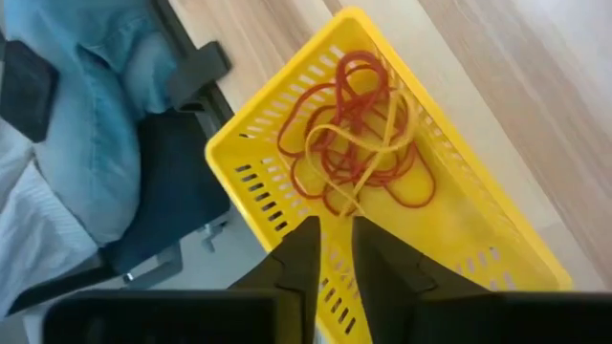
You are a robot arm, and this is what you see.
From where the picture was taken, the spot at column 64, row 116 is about 47.2 cm away.
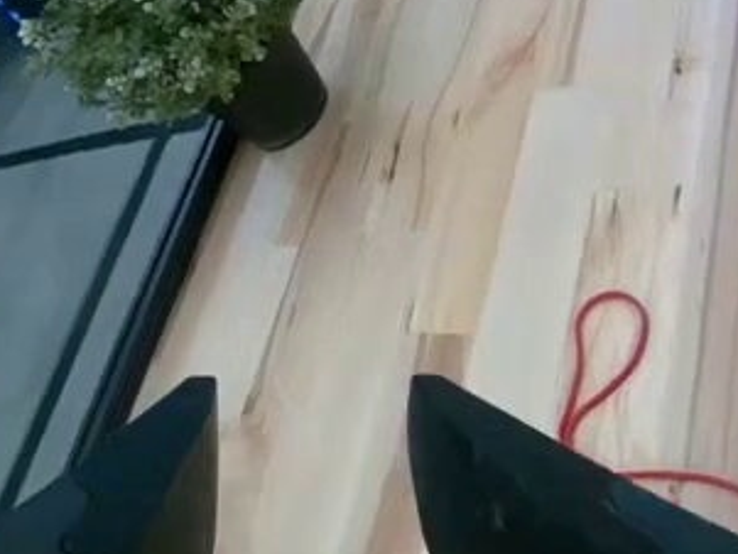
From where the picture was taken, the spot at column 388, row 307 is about 43.3 cm away.
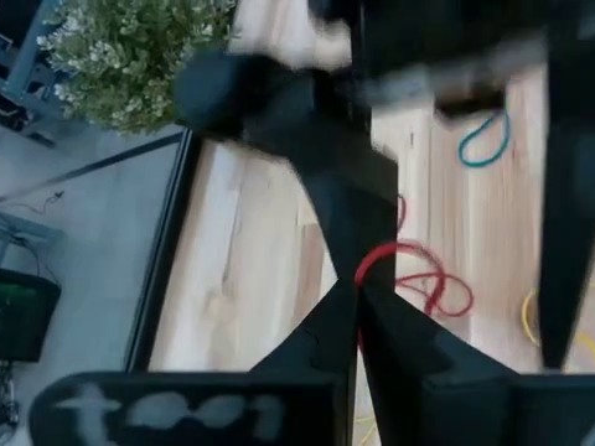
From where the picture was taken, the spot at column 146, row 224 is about 221.7 cm away.
